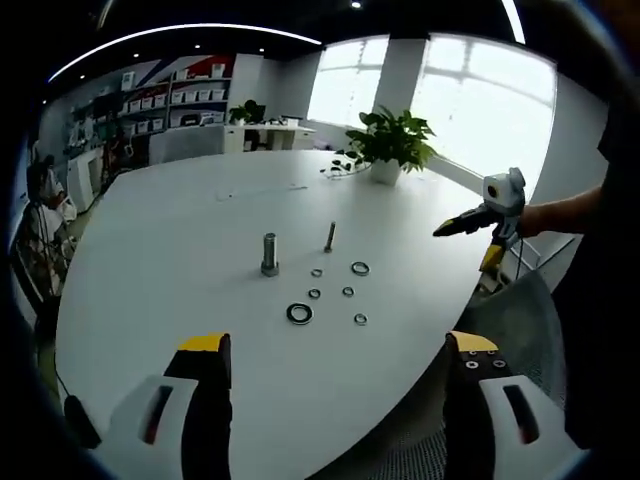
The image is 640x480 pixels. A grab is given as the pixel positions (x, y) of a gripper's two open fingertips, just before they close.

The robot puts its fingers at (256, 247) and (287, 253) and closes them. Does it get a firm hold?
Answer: Yes

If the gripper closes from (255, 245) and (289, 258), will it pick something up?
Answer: Yes

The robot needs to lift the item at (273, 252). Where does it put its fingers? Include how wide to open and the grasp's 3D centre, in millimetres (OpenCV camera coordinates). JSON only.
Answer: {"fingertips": [[257, 250], [281, 259]], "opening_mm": 41, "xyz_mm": [-95, 15, 306]}

